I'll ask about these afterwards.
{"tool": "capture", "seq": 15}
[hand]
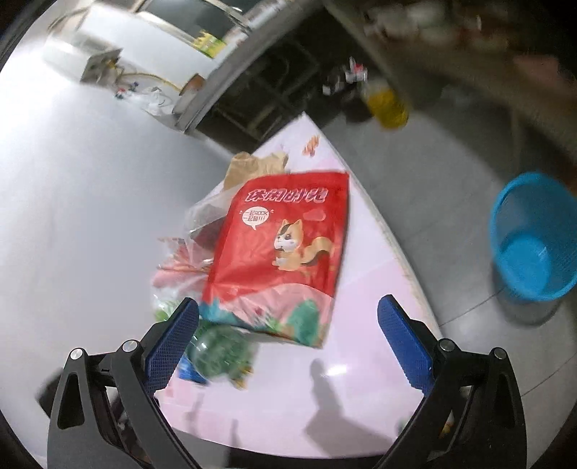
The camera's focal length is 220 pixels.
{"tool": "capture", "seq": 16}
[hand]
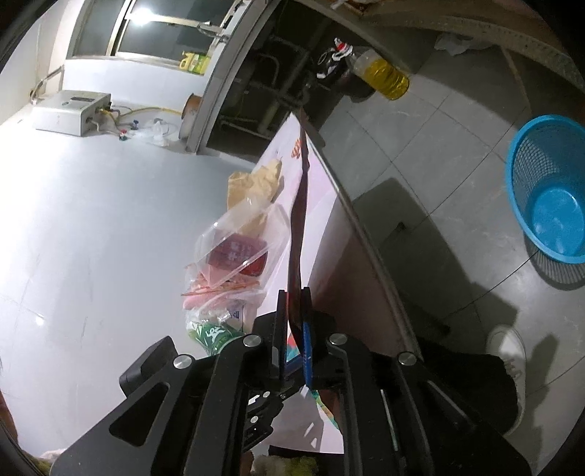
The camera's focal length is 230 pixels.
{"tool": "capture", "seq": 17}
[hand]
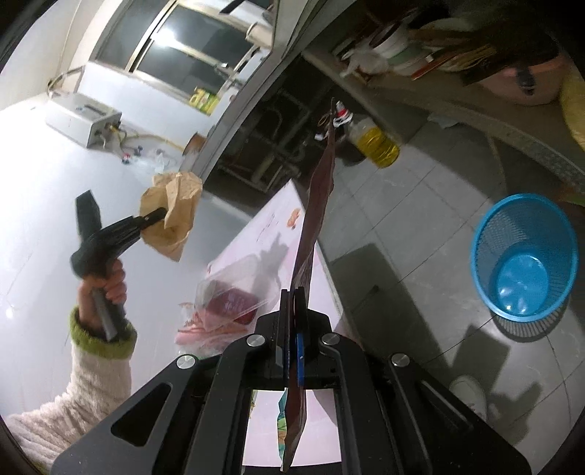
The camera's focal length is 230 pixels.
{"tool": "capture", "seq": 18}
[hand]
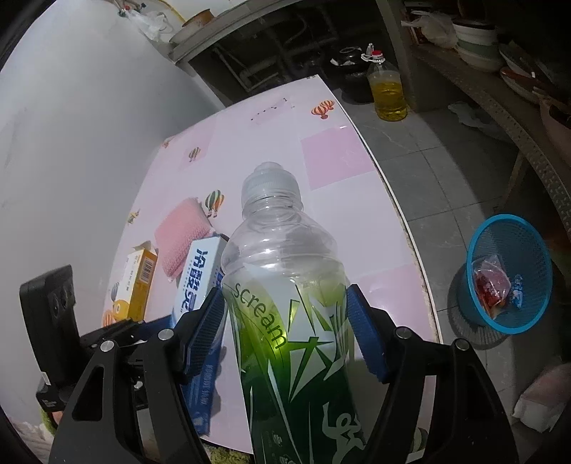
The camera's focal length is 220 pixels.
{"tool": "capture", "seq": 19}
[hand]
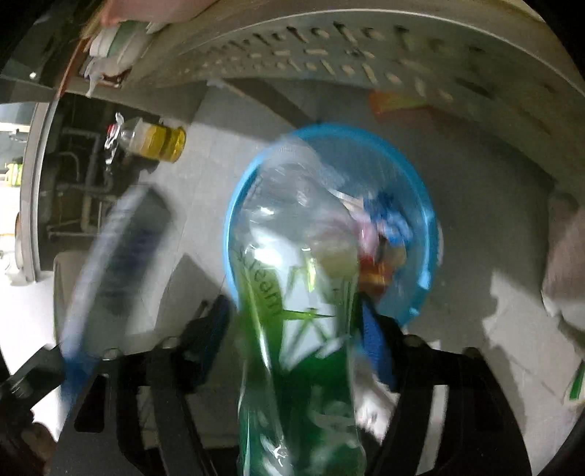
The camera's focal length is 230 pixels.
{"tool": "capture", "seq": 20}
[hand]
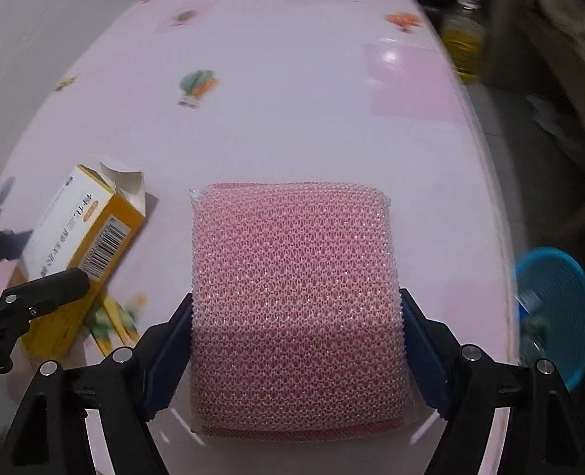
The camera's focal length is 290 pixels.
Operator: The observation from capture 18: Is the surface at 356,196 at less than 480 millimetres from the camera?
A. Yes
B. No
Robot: A
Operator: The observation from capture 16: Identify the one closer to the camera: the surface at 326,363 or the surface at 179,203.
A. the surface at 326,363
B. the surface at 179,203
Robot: A
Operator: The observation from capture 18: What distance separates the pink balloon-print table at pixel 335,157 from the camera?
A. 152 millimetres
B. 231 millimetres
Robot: B
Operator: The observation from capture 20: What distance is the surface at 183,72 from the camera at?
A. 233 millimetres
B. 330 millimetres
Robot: A
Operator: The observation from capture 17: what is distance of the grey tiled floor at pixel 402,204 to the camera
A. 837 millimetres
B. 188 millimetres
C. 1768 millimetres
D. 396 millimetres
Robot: A
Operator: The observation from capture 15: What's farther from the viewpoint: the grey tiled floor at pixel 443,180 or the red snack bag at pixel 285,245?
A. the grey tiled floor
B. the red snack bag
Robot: A
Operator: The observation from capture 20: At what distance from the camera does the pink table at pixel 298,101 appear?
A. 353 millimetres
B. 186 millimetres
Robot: B
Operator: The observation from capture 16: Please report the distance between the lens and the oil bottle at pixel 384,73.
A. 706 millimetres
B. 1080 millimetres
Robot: A
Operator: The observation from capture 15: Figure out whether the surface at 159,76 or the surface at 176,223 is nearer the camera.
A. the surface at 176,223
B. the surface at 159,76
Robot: A
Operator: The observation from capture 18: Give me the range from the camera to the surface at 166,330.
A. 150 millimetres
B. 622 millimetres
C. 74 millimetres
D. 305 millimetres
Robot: C
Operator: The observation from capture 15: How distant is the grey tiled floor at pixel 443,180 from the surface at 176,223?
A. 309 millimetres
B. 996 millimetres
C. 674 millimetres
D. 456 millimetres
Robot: B
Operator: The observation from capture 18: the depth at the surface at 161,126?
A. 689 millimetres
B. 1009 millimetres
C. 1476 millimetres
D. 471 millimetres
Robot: A
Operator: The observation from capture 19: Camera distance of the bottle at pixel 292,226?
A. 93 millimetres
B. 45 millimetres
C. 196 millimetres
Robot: A
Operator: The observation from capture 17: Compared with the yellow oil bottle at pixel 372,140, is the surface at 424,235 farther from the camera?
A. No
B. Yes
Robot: A
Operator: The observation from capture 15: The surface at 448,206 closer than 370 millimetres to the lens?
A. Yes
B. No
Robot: B
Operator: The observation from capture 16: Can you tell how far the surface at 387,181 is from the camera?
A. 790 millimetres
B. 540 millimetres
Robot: A
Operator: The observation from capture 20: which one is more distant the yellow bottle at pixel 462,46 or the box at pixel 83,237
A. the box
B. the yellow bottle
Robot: B
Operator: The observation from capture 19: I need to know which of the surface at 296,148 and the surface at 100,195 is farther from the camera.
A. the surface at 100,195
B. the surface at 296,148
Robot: A
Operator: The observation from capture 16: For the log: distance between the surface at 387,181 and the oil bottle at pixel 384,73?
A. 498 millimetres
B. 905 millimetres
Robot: A
